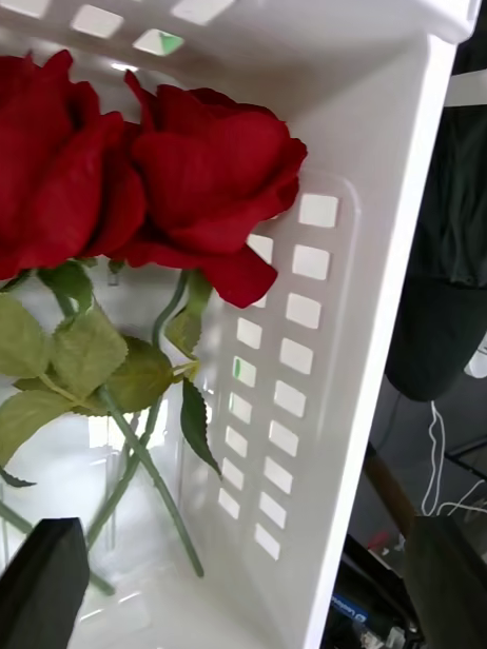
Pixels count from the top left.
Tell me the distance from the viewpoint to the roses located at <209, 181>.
around 6 in
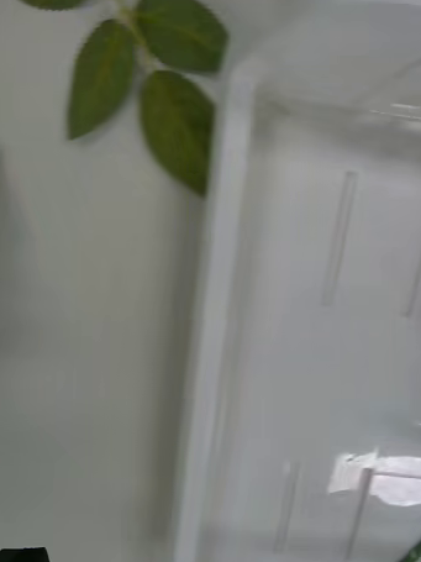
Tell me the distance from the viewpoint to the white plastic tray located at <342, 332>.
around 11 in
